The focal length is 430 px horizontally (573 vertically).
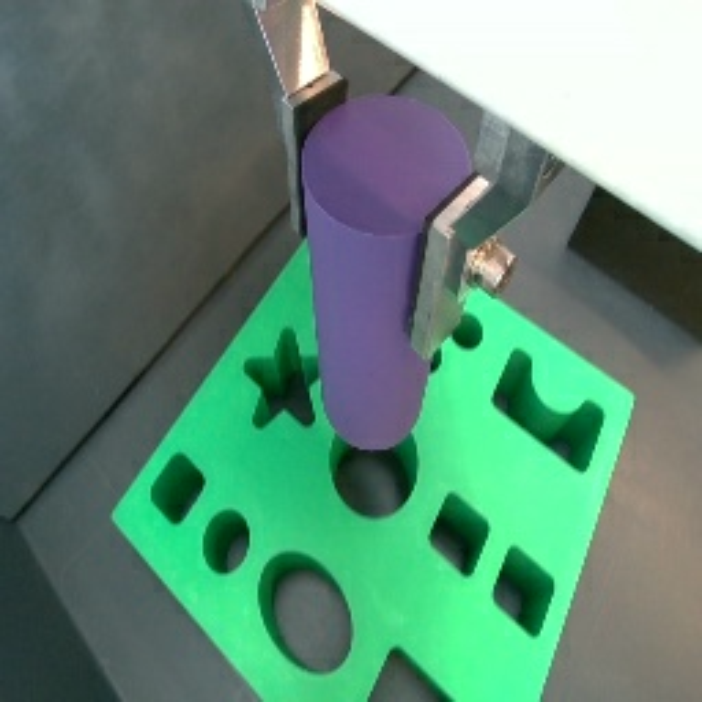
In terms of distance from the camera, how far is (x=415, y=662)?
22.0cm

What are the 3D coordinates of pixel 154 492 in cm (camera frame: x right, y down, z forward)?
(-11.2, 6.2, 25.6)

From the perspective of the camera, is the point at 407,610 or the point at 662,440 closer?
the point at 407,610

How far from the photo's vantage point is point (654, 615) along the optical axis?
26.5cm

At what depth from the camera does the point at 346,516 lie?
24.4 centimetres

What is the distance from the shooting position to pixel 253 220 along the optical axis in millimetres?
371

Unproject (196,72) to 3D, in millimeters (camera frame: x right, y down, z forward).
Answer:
(-115, -165, 333)

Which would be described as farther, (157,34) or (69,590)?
(157,34)

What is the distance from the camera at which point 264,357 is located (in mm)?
284

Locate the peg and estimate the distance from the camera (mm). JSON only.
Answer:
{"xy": [371, 261], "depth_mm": 127}

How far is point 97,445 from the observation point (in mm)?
316

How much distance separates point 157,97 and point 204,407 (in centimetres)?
18.4

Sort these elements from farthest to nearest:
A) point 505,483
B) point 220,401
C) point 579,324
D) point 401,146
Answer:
point 579,324 → point 220,401 → point 505,483 → point 401,146

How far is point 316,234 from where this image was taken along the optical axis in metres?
0.136

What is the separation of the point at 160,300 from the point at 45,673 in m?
0.192

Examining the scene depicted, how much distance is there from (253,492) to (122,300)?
16.0 cm

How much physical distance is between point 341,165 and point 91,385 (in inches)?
10.29

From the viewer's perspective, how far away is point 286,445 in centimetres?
26.0
